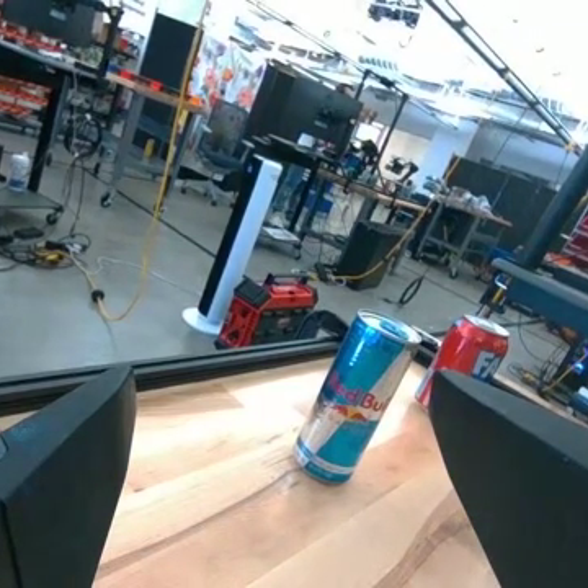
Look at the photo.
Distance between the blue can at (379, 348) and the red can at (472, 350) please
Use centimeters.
24.8 centimeters
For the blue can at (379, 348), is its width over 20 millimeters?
Yes
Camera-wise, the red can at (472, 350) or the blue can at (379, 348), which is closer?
The blue can
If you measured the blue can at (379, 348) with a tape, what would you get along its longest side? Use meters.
0.136 meters
